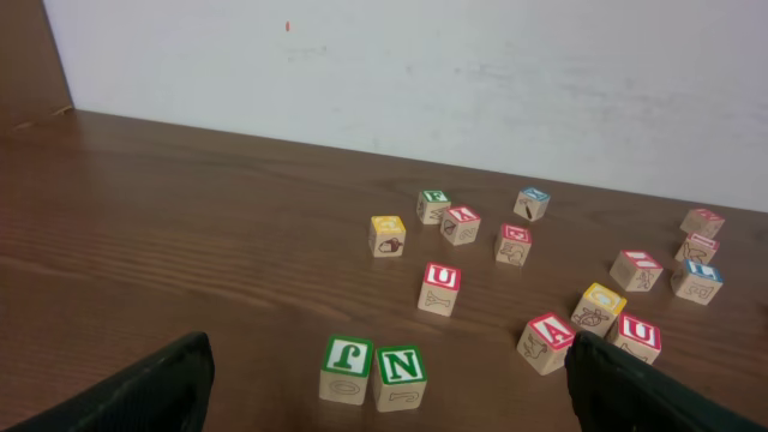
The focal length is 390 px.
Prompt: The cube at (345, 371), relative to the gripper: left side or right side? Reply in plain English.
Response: Aligning the TCP with the cube at (345, 371) requires a shift to the left.

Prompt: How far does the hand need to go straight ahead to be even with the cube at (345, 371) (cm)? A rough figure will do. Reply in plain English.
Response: The along-axis distance from the fingertips to the cube at (345, 371) works out to 11cm.

